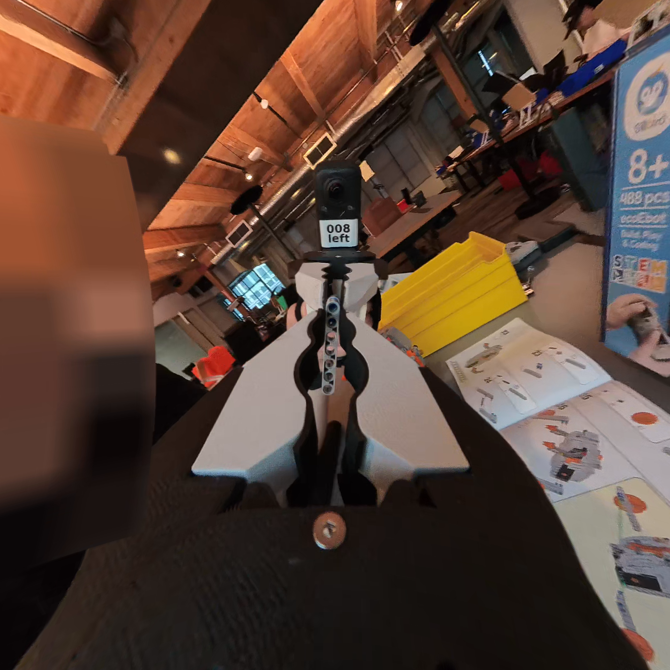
Compute the depth difference, the spot at pixel [208, 73] minus the spot at pixel [174, 382].
a) 3.81 metres
b) 1.93 metres
Answer: b
From the spot at pixel [523, 497], how far is the spot at pixel [243, 31]?
a) 1.76 metres
b) 3.36 metres
Answer: b
How far apart are the spot at pixel [208, 73] and the spot at pixel [499, 455] in real space, point to point?
a) 12.98 metres
b) 6.65 metres
c) 25.31 metres
d) 3.41 metres
Answer: d
Tell me how far into the scene the spot at pixel [499, 455] sits, measured from the camera.
a) 0.04 metres
b) 0.07 metres
Answer: b
How far does the camera sit from the spot at pixel [587, 24]?
a) 1.15 metres
b) 0.60 metres
c) 4.19 metres
d) 2.20 metres
Answer: d
camera to the spot at pixel [483, 3] distance pls
a) 4.72 metres
b) 2.16 metres
Answer: a
